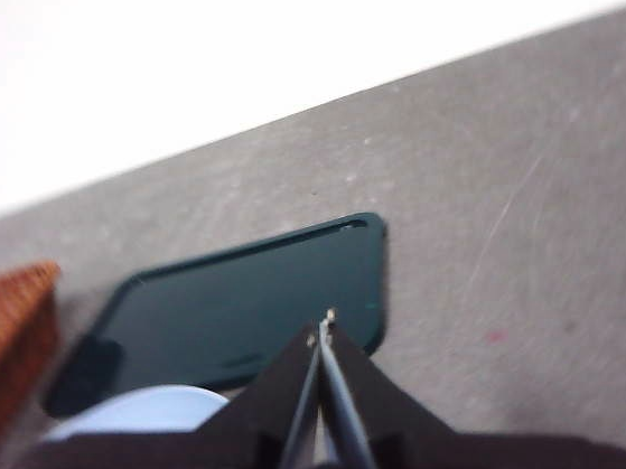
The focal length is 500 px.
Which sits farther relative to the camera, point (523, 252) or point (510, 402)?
point (523, 252)

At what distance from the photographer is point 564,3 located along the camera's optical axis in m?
0.648

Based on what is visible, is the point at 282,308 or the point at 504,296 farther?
the point at 282,308

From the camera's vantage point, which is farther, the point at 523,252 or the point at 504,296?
the point at 523,252

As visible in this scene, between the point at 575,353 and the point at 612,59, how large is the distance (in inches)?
15.21

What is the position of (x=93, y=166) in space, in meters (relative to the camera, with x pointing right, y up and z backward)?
(-0.358, 0.112, -0.834)

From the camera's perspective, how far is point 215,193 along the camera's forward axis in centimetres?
60.7

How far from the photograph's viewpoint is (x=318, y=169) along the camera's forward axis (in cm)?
55.2

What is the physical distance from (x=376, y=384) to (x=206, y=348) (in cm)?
28.3

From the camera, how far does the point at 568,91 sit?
0.487 m

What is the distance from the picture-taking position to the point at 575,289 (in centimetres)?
28.5

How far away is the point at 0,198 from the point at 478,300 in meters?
0.865

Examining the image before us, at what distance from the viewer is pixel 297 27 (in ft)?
2.272

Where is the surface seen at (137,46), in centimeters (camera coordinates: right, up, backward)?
(-24.9, 26.7, -72.5)

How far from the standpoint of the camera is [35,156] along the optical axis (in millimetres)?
832

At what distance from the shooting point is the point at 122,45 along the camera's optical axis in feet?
2.382

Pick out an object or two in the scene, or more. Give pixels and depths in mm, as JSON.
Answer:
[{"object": "black tray", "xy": [244, 305], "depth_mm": 383}, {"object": "plate", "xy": [143, 410], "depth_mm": 312}]

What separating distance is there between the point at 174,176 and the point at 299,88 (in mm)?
220
